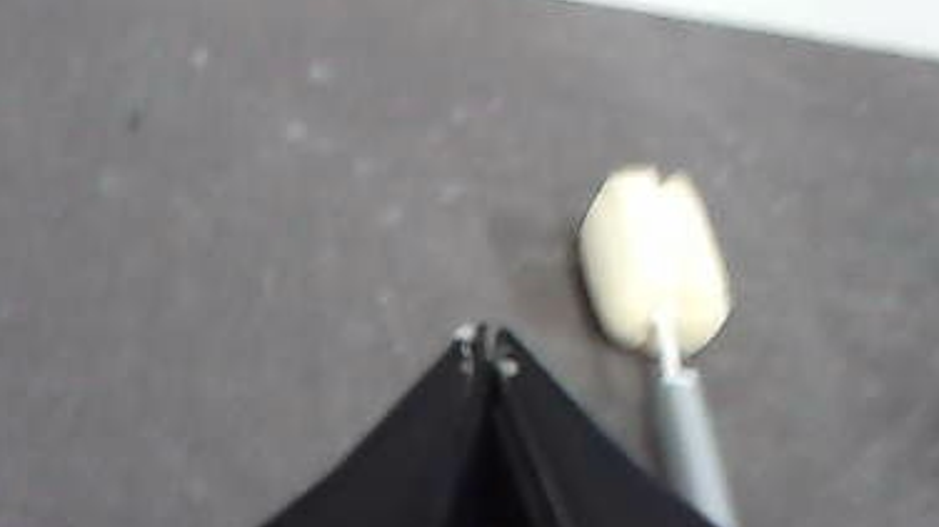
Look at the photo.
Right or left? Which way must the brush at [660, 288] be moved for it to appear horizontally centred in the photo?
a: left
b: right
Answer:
a
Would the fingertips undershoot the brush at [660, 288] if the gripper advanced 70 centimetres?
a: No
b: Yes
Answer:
a
